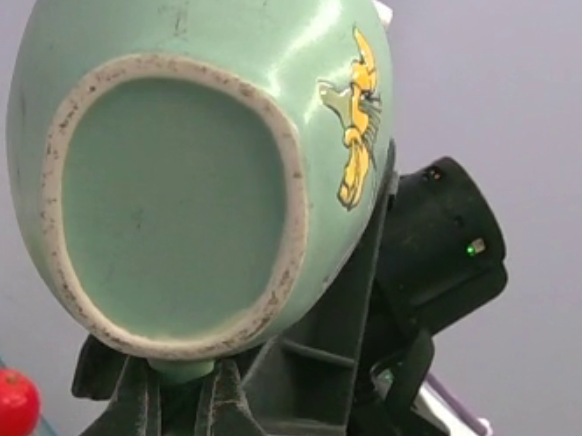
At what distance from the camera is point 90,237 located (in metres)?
0.100

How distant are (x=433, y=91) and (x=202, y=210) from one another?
68.0cm

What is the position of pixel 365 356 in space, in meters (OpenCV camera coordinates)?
(0.035, 0.067, 0.331)

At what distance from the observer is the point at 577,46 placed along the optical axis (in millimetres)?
729

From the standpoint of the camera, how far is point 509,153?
2.457 ft

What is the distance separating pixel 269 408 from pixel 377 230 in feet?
0.244

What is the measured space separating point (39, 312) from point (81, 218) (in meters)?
0.817

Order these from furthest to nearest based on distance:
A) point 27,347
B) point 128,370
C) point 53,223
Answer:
point 27,347 > point 128,370 > point 53,223

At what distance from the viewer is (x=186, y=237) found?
0.331 feet

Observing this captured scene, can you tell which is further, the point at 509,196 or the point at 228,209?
the point at 509,196

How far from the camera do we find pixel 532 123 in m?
0.743

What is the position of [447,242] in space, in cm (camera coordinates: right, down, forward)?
(6.8, 1.1, 31.1)

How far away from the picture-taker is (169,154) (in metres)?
0.097

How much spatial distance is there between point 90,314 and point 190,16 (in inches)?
1.81

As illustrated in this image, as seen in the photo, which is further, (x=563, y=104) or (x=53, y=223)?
(x=563, y=104)

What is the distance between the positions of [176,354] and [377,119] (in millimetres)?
52

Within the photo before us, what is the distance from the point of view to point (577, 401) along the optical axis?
0.772 m

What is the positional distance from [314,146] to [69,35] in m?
0.039

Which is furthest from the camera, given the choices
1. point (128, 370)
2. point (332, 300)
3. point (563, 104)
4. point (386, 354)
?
point (563, 104)

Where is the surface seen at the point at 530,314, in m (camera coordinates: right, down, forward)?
(0.257, 0.106, 0.765)

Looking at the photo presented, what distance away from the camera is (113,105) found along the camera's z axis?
0.309ft

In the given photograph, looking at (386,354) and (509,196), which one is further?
(509,196)

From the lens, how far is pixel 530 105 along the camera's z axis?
0.741 meters
